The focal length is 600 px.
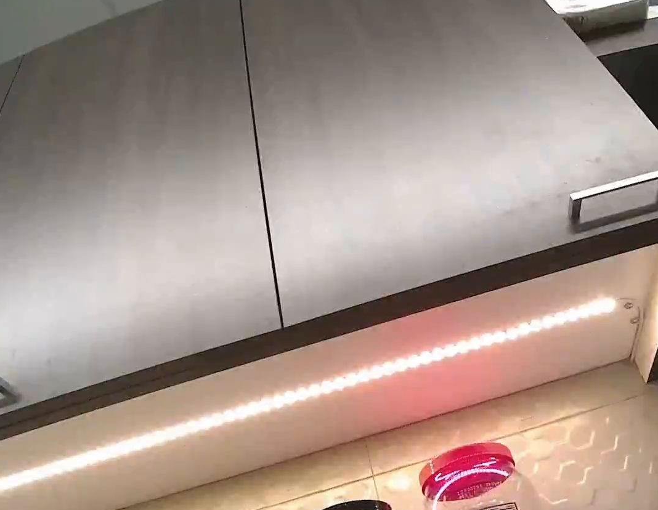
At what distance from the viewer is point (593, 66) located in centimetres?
76.2

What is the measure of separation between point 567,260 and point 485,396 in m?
0.299

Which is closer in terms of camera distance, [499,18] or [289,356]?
[289,356]

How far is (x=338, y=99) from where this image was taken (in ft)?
2.782

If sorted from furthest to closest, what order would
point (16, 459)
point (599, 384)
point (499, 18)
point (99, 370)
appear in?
point (499, 18), point (599, 384), point (16, 459), point (99, 370)

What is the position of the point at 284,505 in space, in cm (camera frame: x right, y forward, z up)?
(-7.0, 81.2, -34.4)

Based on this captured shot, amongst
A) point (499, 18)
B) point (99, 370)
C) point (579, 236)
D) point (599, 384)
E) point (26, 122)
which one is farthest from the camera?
point (26, 122)

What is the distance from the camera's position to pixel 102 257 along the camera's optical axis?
75.3cm

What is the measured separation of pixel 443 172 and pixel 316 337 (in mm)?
242

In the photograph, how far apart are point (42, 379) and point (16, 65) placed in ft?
2.796

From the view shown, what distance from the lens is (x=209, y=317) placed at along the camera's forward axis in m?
0.639

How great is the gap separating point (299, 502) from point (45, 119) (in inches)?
29.22

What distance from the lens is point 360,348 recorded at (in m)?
0.662

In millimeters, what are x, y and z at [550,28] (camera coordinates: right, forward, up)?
(303, 848, 327)

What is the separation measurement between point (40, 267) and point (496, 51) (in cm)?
65.5

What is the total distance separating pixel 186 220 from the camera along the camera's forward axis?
75.8 centimetres

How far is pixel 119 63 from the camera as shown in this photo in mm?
1112

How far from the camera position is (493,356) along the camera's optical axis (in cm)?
74.2

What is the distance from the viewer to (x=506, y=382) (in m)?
0.801

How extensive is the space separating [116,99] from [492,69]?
586 mm

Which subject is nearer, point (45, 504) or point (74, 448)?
point (74, 448)

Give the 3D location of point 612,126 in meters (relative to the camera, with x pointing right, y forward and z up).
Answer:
(0.322, 0.677, 0.158)

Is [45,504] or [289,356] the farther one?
[45,504]
